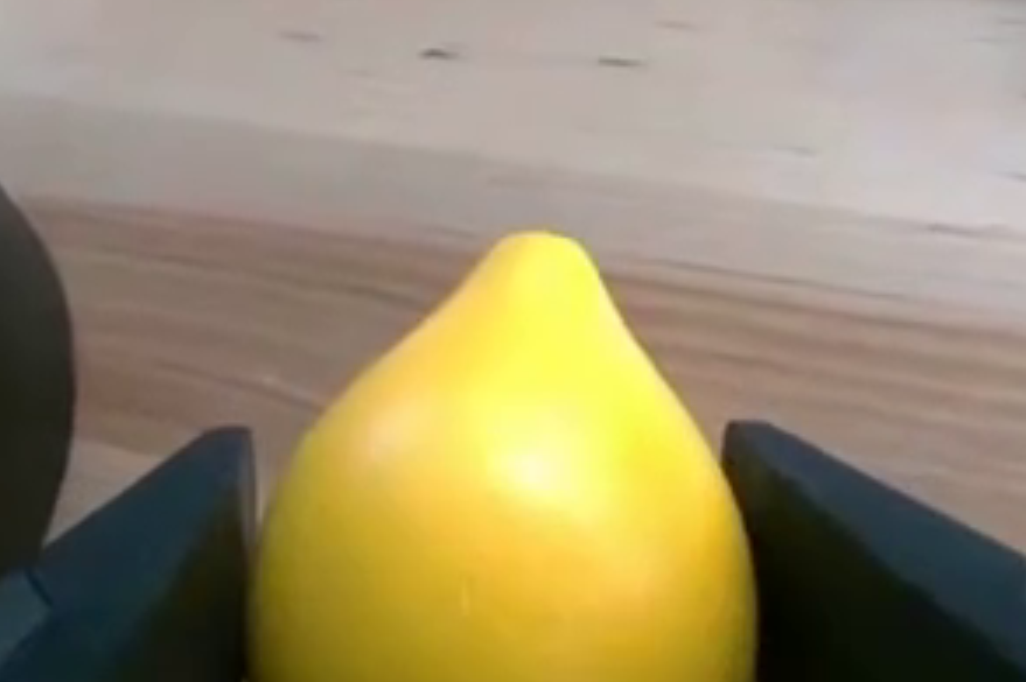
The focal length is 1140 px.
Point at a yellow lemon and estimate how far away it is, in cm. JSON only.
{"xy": [502, 599], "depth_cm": 7.9}
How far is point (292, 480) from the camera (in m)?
0.092
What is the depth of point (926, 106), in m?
0.122
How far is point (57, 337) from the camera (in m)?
0.132
